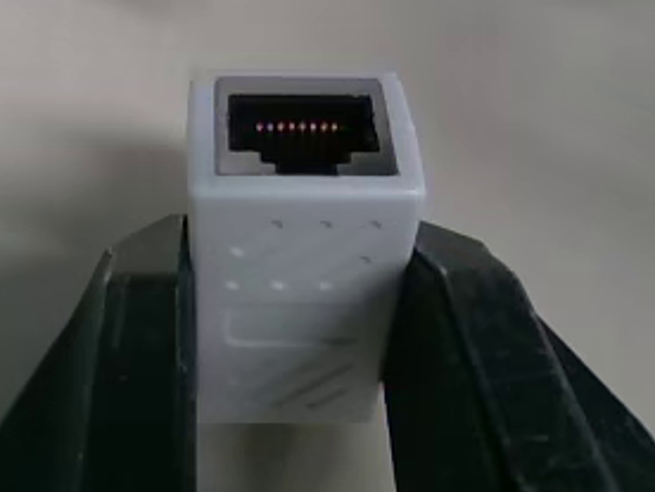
Determine whether the white coupler at (302, 198) is positioned at a distance of less than 5 cm from the camera. Answer yes or no.
Answer:
no
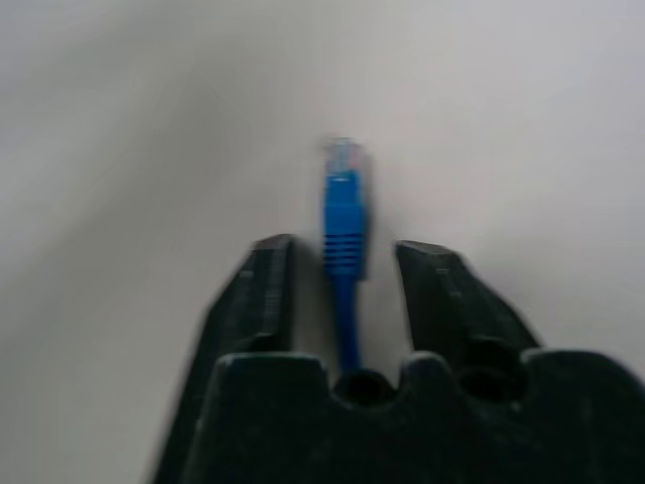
Determine whether pixel (519, 337) is positioned at a distance of less than 3.5 cm from the camera. Answer yes or no.
Answer:
no
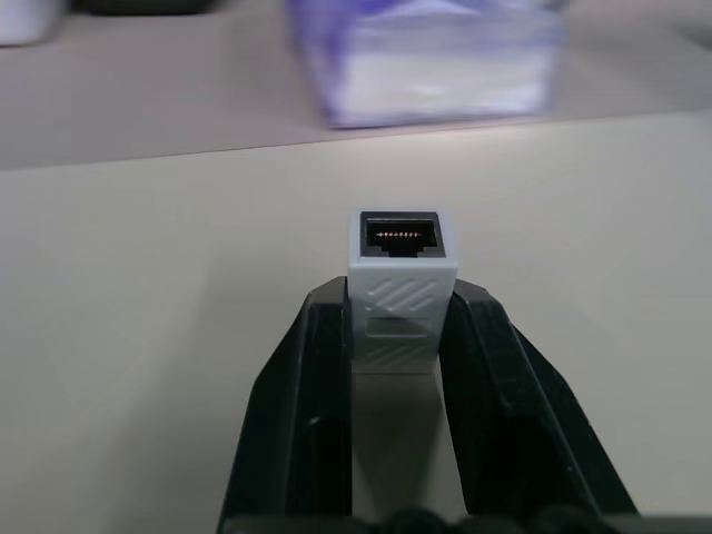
Determine whether pixel (200, 327) is positioned at a distance of less than 5 cm from the camera. Answer yes or no.
Answer:
no
